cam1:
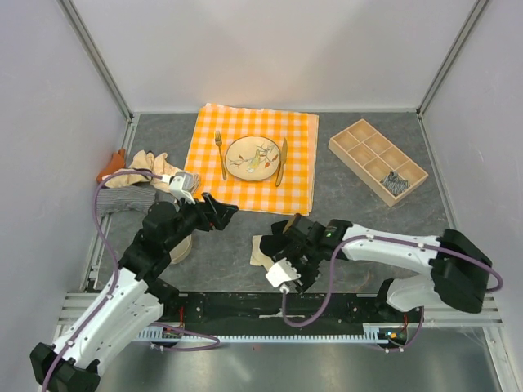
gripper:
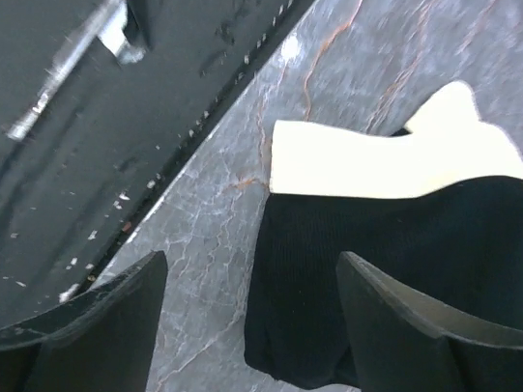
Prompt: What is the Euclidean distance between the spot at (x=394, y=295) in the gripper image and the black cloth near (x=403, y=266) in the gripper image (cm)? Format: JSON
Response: {"value_cm": 10.7}

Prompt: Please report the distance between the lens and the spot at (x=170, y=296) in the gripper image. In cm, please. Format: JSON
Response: {"value_cm": 20.2}

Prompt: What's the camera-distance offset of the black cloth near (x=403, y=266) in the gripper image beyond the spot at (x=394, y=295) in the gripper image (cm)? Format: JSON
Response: {"value_cm": 9.9}

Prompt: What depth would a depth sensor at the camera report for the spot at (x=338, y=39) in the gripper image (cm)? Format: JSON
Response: {"value_cm": 18.9}

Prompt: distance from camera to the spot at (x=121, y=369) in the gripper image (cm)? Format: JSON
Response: {"value_cm": 9.5}

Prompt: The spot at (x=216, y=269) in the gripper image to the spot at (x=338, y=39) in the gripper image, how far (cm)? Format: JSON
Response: {"value_cm": 13.3}

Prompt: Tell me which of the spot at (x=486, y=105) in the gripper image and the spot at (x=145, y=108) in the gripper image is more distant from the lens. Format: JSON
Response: {"value": "spot at (x=486, y=105) in the gripper image"}

